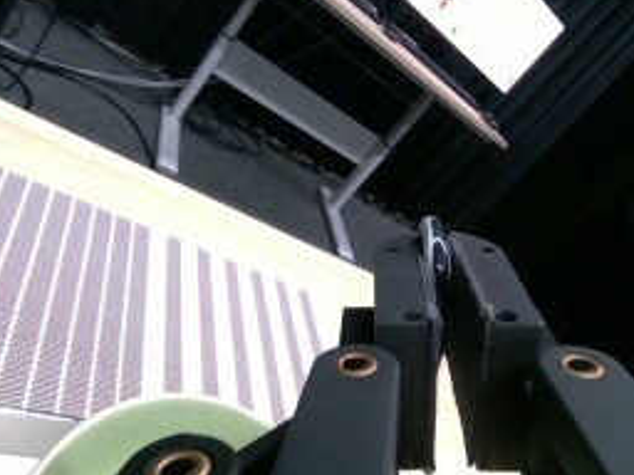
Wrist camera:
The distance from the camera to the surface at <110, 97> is 1.915 meters.
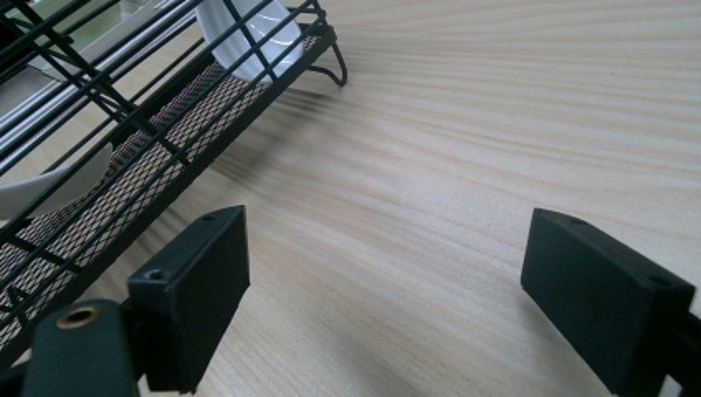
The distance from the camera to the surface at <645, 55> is 0.141 meters.
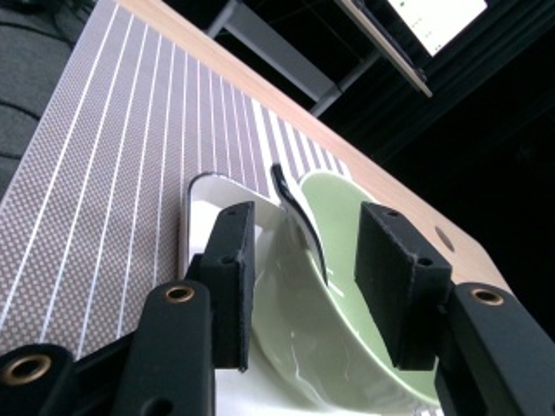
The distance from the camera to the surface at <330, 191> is 0.212 meters.
